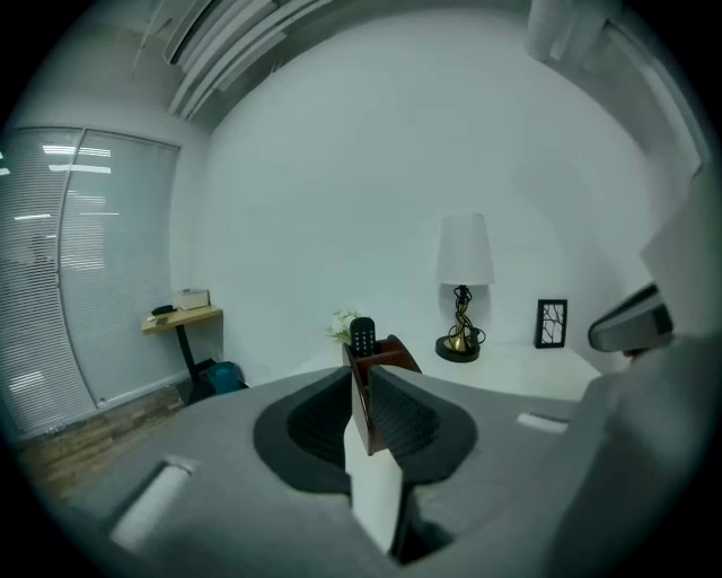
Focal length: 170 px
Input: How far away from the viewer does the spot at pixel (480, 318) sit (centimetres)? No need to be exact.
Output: Maybe 47 centimetres.
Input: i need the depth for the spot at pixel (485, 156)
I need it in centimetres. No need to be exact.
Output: 39 centimetres from the camera.
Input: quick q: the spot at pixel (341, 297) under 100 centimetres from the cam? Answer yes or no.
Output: Yes.
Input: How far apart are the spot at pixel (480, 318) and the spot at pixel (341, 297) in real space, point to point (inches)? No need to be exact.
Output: Best guess: 20 inches.
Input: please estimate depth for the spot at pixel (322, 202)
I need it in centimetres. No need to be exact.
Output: Its depth is about 65 centimetres.
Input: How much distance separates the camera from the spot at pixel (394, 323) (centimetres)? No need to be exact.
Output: Depth: 59 centimetres.
